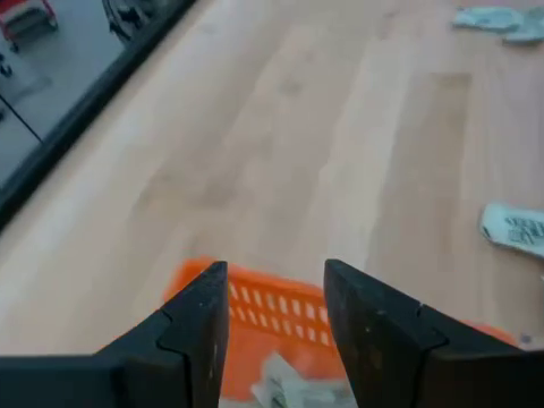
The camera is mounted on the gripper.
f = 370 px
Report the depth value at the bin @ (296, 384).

18.0 cm

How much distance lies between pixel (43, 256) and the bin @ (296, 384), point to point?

22.5 cm

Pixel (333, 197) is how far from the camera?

27.1 cm

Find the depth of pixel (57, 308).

24.9 cm

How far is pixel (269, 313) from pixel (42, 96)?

246.5 cm

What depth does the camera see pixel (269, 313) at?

19.7 cm

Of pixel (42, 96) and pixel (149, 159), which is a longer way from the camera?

Pixel (42, 96)

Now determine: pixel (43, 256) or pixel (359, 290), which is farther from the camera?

Pixel (43, 256)

